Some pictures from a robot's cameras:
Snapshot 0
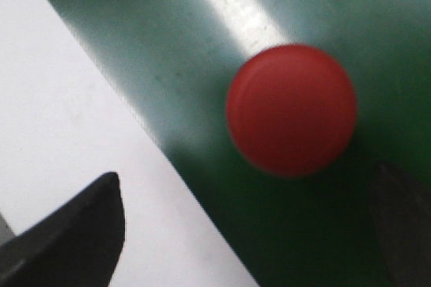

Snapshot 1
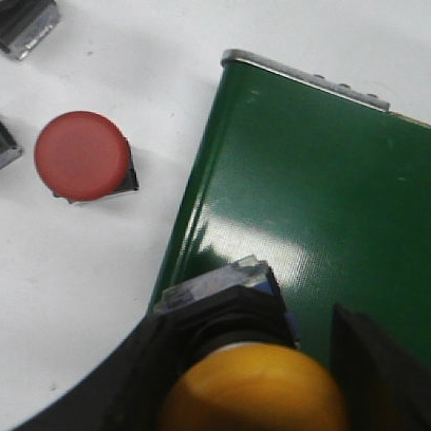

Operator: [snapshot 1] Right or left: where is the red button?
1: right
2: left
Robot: 2
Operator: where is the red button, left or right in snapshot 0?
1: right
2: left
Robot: 1
